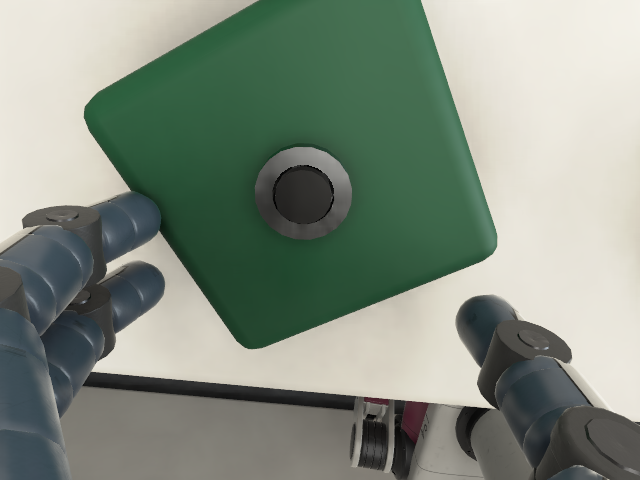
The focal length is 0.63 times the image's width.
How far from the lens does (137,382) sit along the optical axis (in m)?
1.384

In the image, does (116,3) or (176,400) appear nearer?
(116,3)

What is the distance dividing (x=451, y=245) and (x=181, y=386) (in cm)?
145.1

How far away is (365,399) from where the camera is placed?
86.9 centimetres

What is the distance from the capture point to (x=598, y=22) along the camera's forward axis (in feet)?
0.513

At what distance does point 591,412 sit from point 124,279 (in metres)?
0.122

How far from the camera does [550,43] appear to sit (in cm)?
15.9

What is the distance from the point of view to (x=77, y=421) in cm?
119.0

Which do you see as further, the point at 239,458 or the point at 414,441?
the point at 239,458

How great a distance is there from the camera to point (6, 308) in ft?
0.216

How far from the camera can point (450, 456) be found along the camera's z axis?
72.6cm

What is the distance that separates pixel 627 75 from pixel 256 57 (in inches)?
6.02

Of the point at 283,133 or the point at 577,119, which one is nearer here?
the point at 283,133

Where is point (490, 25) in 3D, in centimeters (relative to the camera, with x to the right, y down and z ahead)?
(6.6, -8.2, 15.7)

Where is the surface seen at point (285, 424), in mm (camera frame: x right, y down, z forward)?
(-107, 574, 1269)

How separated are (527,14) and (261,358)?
0.200 metres

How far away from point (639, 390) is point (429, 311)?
13.8 cm

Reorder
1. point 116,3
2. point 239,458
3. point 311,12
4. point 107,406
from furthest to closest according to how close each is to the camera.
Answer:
point 107,406 > point 239,458 > point 116,3 > point 311,12

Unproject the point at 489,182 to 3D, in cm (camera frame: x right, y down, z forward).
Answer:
(7.6, -2.6, 18.3)

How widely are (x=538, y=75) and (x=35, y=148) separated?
213mm

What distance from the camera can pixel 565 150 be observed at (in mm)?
177

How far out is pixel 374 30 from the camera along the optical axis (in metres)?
0.104

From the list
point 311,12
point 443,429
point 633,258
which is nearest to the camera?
point 311,12
